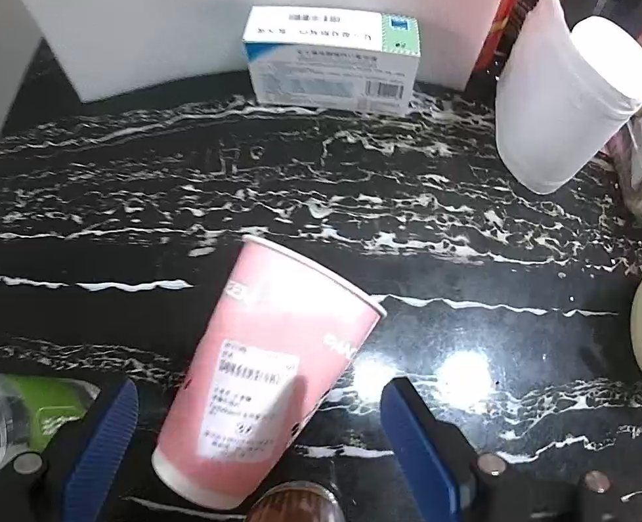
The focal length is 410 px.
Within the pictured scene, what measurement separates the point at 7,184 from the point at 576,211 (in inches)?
19.89

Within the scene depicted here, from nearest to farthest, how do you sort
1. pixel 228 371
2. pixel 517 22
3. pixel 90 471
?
pixel 90 471
pixel 228 371
pixel 517 22

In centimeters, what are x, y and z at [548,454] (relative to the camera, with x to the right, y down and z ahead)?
(16.8, 13.3, 23.0)

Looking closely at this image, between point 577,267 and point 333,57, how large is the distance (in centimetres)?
23.7

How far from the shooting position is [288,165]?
291mm

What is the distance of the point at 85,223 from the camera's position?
279 mm

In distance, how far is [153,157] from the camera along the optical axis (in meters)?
0.295

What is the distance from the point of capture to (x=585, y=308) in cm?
26.0

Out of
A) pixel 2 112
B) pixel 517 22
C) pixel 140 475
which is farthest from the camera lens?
pixel 2 112

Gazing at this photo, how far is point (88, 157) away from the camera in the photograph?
0.297 metres

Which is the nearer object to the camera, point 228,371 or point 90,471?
point 90,471

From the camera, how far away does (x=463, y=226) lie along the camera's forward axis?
0.277m

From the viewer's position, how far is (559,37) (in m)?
0.181

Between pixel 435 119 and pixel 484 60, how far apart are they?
7.5cm

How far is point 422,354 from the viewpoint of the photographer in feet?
0.828

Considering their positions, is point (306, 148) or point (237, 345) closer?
point (237, 345)

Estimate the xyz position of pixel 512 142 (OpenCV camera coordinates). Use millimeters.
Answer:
(147, -88, 272)

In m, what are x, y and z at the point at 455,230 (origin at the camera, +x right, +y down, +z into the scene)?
(0.096, -0.021, 0.276)

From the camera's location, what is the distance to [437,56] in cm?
27.8

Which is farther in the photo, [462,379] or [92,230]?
[92,230]

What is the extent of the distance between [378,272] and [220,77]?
0.694 ft

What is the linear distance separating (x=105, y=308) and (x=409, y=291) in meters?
0.214

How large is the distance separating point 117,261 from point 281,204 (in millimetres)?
128
